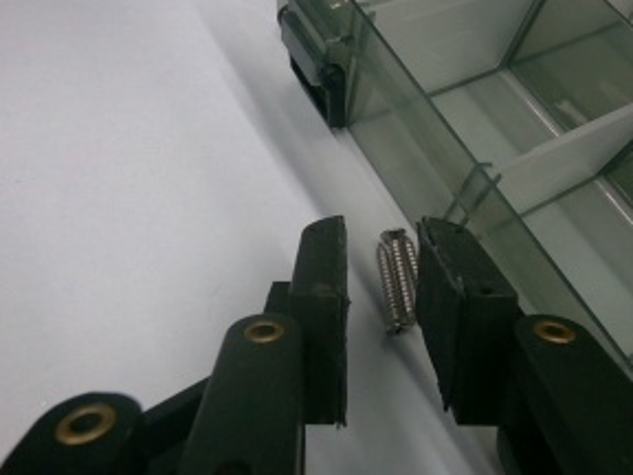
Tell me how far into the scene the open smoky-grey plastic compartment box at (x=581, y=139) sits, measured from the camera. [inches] Approximately 3.9 inches
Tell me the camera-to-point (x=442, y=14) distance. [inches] Approximately 4.7 inches
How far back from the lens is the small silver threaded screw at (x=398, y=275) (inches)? Approximately 4.7 inches
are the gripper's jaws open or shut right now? the gripper's jaws are open.
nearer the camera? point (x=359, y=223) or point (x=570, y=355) Point (x=570, y=355)
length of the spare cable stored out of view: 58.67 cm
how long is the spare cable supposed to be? the spare cable is listed as 58.67 cm long.
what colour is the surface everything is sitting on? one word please white
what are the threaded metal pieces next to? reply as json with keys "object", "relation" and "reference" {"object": "threaded metal pieces", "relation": "next to", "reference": "clear divided box"}
